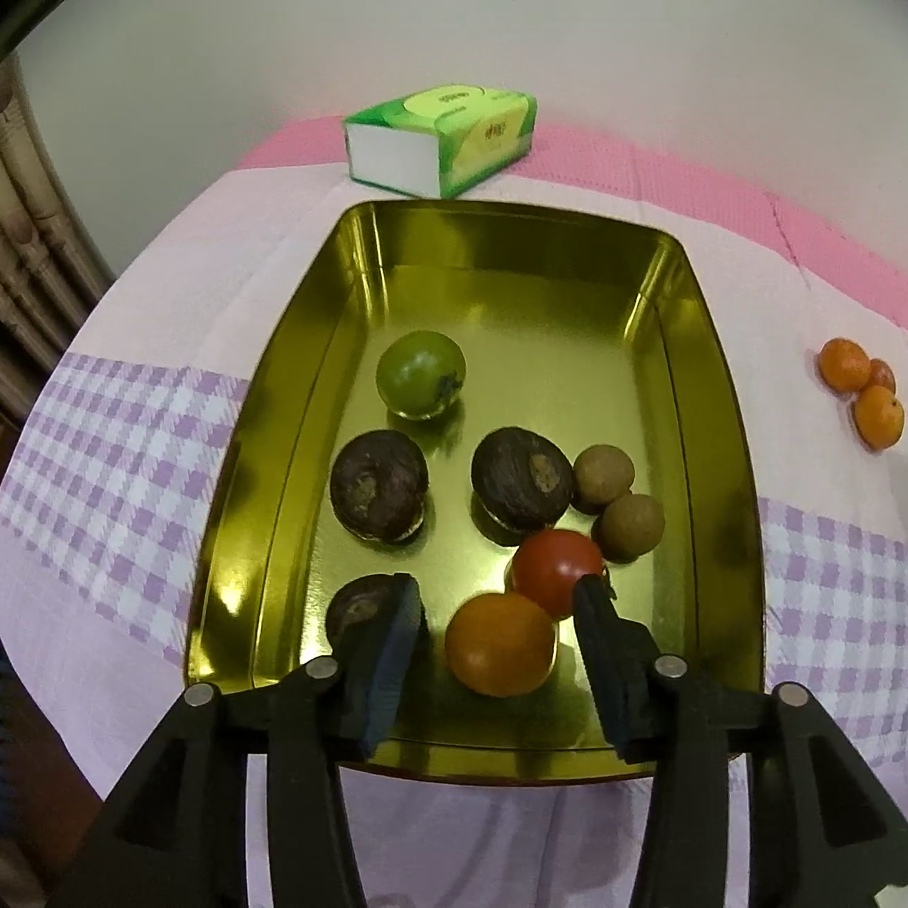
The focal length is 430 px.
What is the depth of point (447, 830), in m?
0.12
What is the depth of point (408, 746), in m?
0.13
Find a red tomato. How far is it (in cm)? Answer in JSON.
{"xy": [552, 559], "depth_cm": 13.7}
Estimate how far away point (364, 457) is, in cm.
14.5
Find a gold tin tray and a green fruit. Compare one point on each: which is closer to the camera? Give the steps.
Gold tin tray: pixel (579, 320), depth: about 21.3 cm
Green fruit: pixel (420, 373), depth: about 15.8 cm
Depths: 15.8 < 21.3
Answer: green fruit
